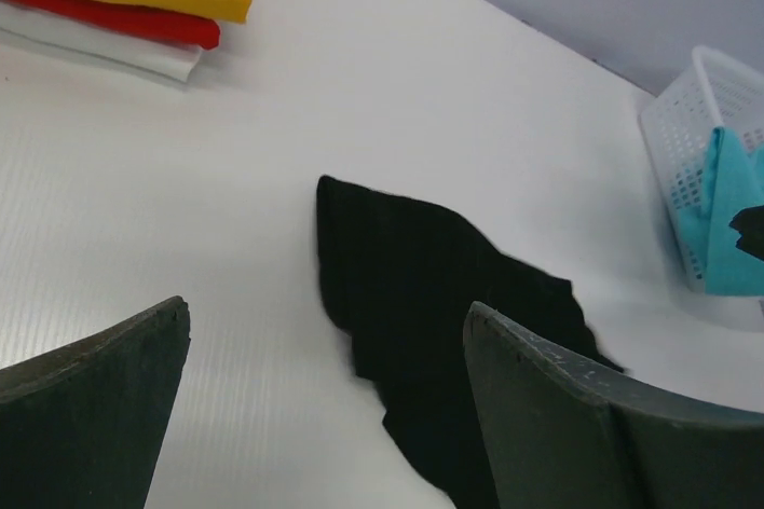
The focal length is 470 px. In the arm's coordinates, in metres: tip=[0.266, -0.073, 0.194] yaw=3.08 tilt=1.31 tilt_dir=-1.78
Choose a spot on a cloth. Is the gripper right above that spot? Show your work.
Cloth: pixel (411, 263)
Spot straight below the gripper: (202, 374)
Offset right in the picture ~ 0.160 m
Offset up in the picture ~ 0.102 m
Picture right, in the arm's axes = (cos(yaw), sin(yaw)) = (cos(3.08), sin(3.08)) = (-0.998, 0.062)
Picture up, in the arm's axes = (-sin(yaw), cos(yaw)) = (-0.062, -0.998)
Move = offset right * picture right + offset up * picture up = 0.160 * (-0.998, 0.062) + 0.102 * (-0.062, -0.998) = (-0.166, -0.092) m
New position = tip + move = (0.266, -0.073) + (-0.166, -0.092) = (0.100, -0.165) m
Distance to move = sqrt((-0.166)**2 + (-0.092)**2) = 0.190 m
Lined up (within 0.02 m)? 0.190 >= 0.02, so no
